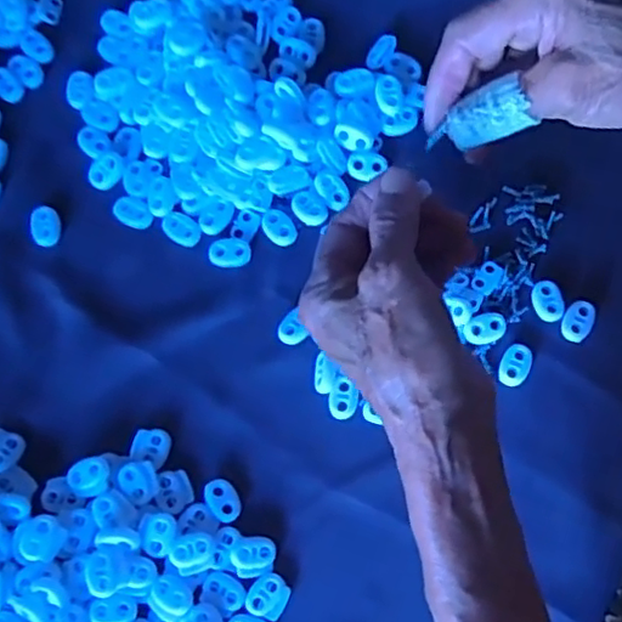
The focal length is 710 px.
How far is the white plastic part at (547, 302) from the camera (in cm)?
37.9
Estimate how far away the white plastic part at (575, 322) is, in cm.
37.7
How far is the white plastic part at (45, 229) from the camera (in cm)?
39.5
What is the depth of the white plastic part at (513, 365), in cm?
37.3
